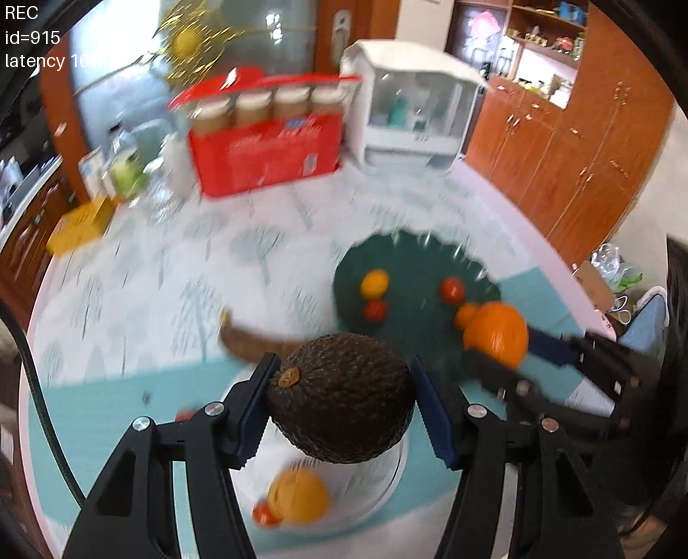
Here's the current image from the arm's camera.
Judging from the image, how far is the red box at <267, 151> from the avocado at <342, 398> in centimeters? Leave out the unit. 44.7
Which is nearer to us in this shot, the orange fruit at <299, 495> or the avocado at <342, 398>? avocado
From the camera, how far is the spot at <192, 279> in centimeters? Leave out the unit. 33.4
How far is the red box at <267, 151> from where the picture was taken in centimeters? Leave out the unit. 40.4
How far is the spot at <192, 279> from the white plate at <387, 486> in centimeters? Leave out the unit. 35.8
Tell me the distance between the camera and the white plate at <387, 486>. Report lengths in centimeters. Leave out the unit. 21.1
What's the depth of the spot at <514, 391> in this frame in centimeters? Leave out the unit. 10.0
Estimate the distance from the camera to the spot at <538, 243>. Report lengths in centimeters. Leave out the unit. 46.6
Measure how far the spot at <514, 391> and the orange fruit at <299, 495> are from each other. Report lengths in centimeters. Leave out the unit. 17.6
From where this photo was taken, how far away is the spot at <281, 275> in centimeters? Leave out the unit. 35.3
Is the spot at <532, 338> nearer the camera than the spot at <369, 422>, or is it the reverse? spot at <369, 422>
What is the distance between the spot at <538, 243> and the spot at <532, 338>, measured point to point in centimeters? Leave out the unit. 47.1
